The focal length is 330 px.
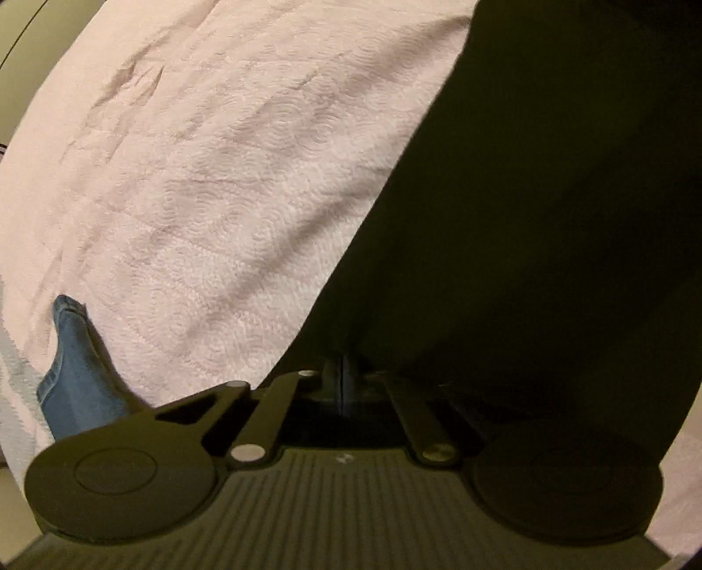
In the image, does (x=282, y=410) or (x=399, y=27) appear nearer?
(x=282, y=410)

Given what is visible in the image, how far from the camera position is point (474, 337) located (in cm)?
13.7

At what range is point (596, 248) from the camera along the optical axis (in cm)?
12.0

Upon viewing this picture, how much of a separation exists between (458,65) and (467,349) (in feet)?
0.512

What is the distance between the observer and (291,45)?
0.563ft

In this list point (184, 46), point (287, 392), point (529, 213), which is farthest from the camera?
point (184, 46)

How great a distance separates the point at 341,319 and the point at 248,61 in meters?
0.186

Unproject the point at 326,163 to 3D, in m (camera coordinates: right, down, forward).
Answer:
(-0.012, -0.063, 0.159)

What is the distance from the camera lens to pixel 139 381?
0.563 feet

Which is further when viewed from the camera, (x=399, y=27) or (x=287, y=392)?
(x=399, y=27)

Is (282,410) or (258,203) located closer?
(282,410)

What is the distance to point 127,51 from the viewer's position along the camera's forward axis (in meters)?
0.225

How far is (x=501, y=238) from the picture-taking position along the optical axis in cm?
13.7

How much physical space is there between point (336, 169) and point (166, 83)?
18.4cm

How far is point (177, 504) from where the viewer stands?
4.4 cm

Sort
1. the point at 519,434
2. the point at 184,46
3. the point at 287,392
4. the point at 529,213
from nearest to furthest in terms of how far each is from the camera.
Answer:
1. the point at 519,434
2. the point at 287,392
3. the point at 529,213
4. the point at 184,46

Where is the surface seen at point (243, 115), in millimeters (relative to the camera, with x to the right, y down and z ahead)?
(-64, -104, 172)

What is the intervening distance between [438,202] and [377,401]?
0.313 feet

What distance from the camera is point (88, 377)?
163mm

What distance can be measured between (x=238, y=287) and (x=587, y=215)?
180 mm

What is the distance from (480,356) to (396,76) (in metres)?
0.156

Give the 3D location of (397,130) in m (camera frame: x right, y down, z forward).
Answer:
(0.025, -0.080, 0.154)

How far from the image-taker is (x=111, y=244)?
0.189m
